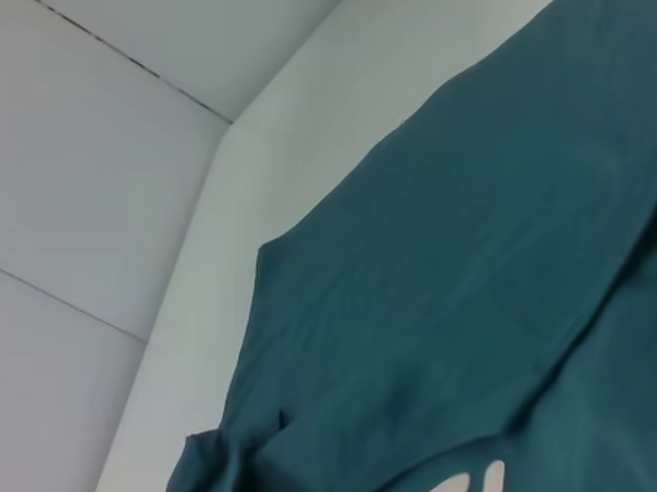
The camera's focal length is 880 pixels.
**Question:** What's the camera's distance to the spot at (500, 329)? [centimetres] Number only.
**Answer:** 44.7

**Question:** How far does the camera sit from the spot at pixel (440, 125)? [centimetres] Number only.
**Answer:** 64.2

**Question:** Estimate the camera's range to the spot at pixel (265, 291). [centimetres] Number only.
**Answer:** 77.9

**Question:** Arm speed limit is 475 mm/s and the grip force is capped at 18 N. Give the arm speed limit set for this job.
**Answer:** 475 mm/s

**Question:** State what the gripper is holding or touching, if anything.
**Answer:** No gripper fingers are clearly visible, so it can't be seen holding or touching anything.

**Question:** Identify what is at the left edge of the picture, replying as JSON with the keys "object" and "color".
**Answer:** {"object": "paneled or tiled surface", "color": "light grey"}

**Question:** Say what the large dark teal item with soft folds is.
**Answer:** It is a piece of teal fabric, possibly a garment.

